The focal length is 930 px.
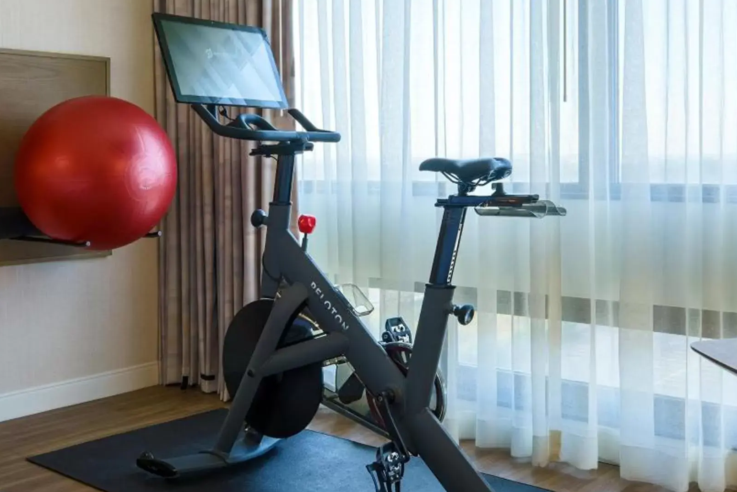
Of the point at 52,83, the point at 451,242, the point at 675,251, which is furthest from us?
the point at 52,83

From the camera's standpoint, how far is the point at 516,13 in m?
3.34

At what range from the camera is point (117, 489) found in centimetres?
302

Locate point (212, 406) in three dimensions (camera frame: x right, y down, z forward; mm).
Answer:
(-683, 697, 4095)

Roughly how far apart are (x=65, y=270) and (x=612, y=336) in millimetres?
2341

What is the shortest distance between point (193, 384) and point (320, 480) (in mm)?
1404

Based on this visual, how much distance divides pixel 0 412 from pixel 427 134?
2.11m

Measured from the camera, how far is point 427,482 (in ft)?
10.3

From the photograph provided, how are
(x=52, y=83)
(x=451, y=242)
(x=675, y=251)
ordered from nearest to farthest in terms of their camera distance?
1. (x=451, y=242)
2. (x=675, y=251)
3. (x=52, y=83)

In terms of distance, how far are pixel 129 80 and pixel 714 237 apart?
2.67 m

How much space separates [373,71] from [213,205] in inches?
39.3

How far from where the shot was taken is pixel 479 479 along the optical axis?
262cm

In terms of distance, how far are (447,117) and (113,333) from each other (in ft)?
6.21

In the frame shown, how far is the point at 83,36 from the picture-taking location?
4.09m

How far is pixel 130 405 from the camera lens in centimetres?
411

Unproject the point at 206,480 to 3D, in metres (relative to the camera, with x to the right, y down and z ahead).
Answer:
(-0.54, 0.77, 3.12)

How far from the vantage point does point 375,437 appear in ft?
12.0

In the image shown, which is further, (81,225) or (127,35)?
(127,35)

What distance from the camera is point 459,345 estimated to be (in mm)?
3631

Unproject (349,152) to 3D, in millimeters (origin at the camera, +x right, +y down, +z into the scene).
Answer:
(-82, -391, 3862)

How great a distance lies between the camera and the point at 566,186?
3291mm

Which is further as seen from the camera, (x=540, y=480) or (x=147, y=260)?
(x=147, y=260)

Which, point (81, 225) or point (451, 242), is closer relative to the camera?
point (451, 242)
